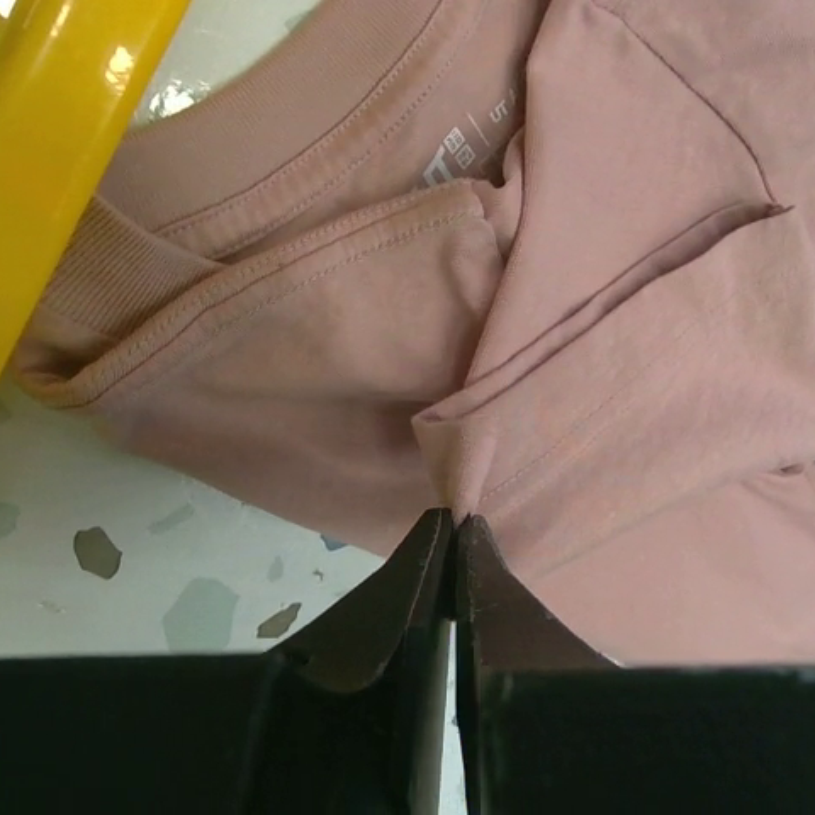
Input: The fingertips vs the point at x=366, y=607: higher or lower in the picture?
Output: higher
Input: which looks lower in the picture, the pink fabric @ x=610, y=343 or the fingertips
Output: the fingertips
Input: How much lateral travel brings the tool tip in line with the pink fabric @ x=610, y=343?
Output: right: 0.04 metres
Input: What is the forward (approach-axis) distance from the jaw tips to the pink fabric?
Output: 0.07 metres
